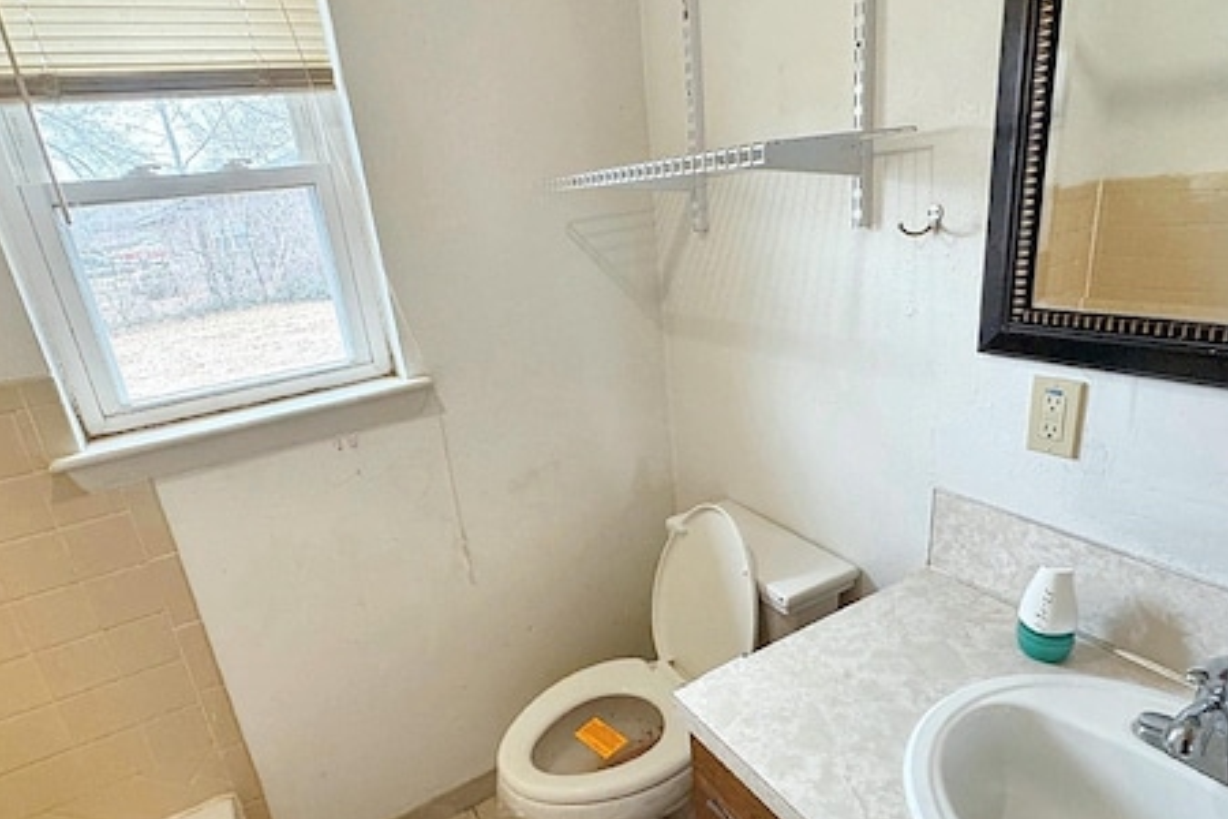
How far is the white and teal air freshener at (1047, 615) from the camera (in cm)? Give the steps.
Edge pixels: (1047, 566), (1047, 664)
Physical size ~ 13.6 cm
Size in pixels = 664 - 566 = 98 px
Focal length ~ 700 px
Depth = focal length * physical size / size in pixels = 700 * 13.6 / 98 = 97.1 cm
